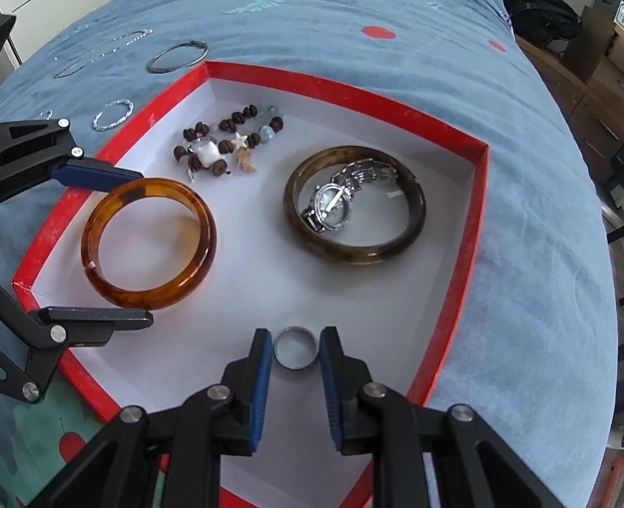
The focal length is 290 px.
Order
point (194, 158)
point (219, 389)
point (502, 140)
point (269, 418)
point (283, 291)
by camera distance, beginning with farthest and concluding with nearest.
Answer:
1. point (502, 140)
2. point (194, 158)
3. point (283, 291)
4. point (269, 418)
5. point (219, 389)

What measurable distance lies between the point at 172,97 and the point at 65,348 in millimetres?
170

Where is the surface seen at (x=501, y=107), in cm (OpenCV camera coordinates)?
(19.4, -14.8, 22.1)

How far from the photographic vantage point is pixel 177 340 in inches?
4.81

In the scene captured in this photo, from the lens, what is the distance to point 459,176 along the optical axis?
0.507 feet

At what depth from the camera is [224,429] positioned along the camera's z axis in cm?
6.6

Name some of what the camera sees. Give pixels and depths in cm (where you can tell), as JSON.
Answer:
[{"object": "white floor", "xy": [398, 294], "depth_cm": 13.5}, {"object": "amber bangle", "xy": [200, 268]}, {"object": "bead bracelet", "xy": [231, 126]}, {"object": "thin metal bangle", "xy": [167, 65]}, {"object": "dark green bangle", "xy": [413, 226]}, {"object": "twisted silver bracelet", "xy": [103, 124]}]

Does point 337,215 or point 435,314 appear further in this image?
point 337,215

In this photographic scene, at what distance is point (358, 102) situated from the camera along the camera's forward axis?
0.157 m

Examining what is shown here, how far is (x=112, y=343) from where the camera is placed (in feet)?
0.383

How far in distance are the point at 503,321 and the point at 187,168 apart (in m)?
0.205

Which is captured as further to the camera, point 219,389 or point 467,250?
point 467,250

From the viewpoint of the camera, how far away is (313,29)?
0.272m

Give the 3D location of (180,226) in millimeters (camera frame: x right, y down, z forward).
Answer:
(-72, -15, 148)

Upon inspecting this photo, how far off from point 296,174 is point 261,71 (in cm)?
8.5

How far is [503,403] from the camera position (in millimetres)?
108

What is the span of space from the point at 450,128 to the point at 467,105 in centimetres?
11.1

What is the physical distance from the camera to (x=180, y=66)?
22.7 centimetres
